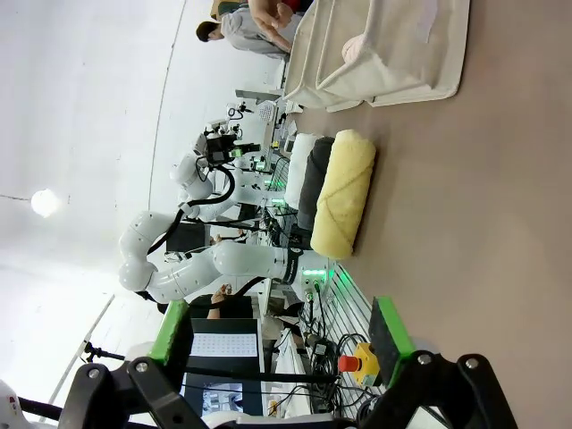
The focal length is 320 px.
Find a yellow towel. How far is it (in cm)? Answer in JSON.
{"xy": [344, 191], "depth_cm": 54.4}
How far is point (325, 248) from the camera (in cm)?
58.1
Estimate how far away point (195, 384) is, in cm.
117.0
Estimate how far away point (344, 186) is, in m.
0.541
